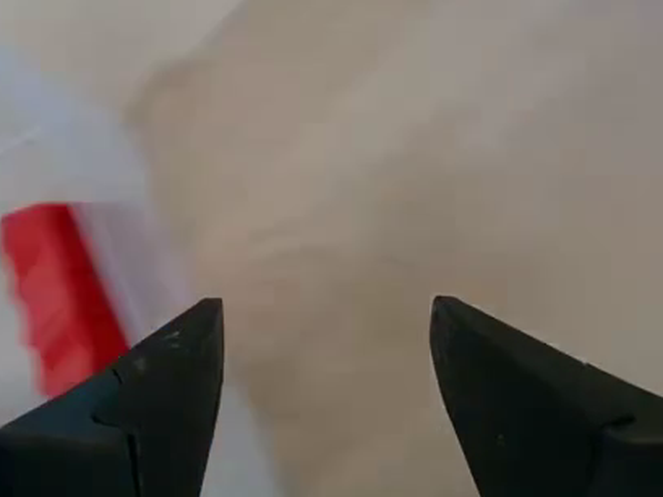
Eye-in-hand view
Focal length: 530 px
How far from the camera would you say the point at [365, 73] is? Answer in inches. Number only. 7.4
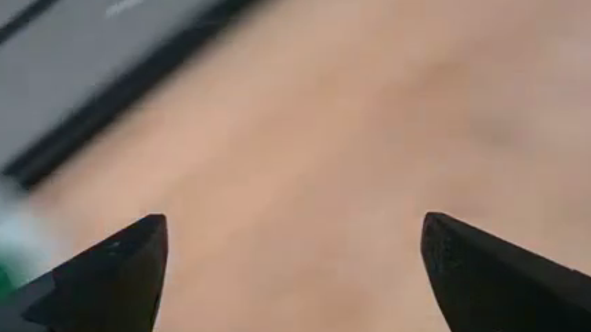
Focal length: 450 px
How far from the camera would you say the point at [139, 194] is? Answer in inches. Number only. 11.7
